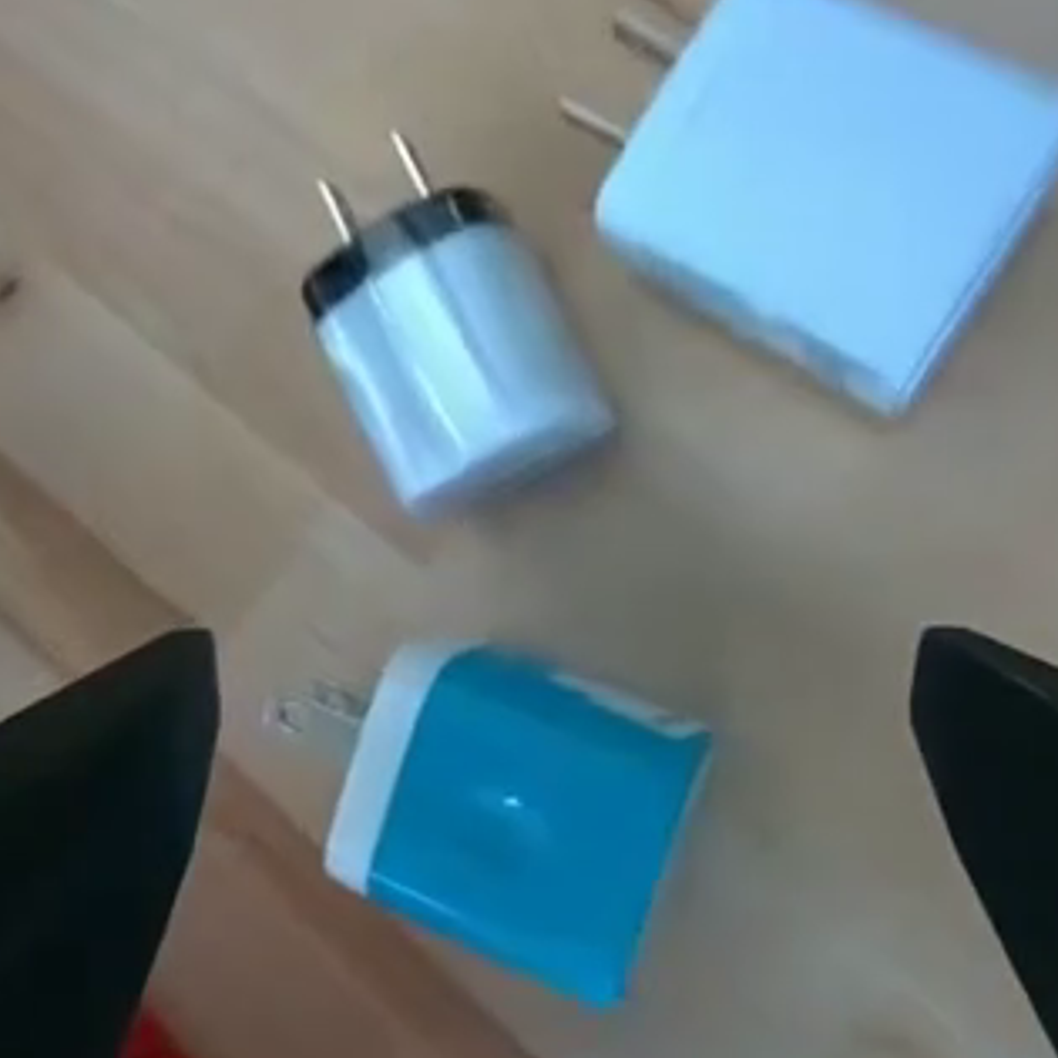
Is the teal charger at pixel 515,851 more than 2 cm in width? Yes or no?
yes
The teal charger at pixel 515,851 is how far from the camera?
11.9 cm
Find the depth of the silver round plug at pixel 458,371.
13.1 cm
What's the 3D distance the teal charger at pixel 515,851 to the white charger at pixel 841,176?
8.3 cm
